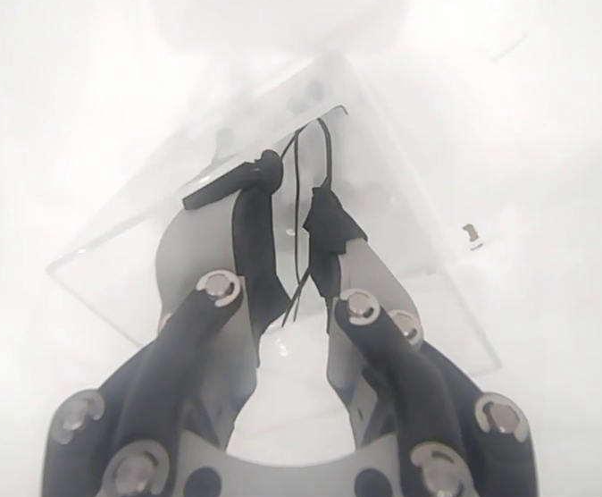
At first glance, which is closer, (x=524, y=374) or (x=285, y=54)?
(x=285, y=54)

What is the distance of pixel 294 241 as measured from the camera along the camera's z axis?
15.0 centimetres

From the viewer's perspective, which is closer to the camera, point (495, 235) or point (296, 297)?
point (495, 235)

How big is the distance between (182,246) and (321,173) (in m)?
0.05

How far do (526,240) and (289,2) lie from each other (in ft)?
0.37

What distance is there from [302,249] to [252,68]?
0.07 meters

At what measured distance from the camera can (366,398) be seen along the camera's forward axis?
0.276 feet

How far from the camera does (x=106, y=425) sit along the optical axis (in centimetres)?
7.6

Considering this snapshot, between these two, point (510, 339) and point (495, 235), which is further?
point (510, 339)

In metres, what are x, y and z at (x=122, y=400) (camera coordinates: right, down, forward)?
(-0.035, 0.029, 0.080)

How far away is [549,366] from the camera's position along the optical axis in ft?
0.60

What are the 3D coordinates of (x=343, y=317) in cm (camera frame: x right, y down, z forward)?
(0.9, 1.4, 9.0)

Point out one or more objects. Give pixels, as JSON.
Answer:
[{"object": "zip tie", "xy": [296, 214]}, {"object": "clear plate", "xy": [387, 159]}]

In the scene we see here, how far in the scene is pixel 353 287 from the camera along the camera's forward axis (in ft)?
0.33

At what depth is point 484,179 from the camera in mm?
130

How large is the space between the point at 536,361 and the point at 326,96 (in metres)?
0.15

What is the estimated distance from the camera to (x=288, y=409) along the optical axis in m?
0.22

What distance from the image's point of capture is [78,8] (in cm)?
10.6
